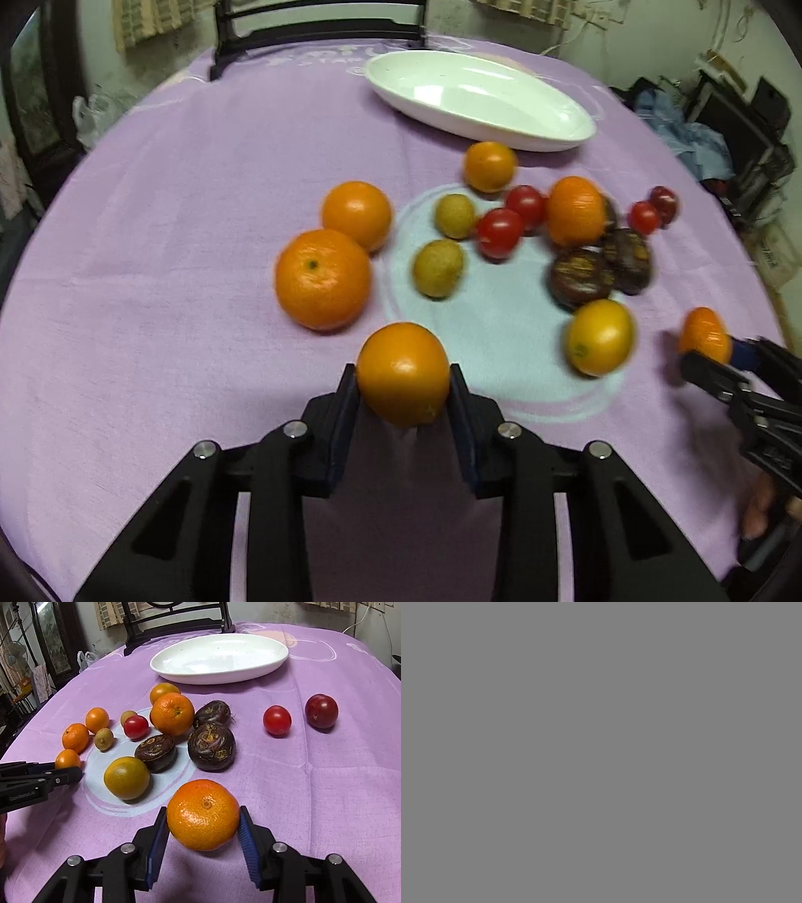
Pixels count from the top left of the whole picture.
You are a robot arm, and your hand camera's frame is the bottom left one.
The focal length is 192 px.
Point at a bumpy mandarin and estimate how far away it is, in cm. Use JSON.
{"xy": [203, 814], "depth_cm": 9.9}
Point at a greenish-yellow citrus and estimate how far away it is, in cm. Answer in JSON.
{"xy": [126, 778], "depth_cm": 14.7}
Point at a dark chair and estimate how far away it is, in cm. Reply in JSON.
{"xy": [177, 626], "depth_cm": 50.2}
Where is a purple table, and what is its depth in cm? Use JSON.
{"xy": [347, 794], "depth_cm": 12.7}
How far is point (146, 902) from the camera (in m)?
0.104
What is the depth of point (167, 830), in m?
0.107
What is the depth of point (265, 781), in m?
0.155
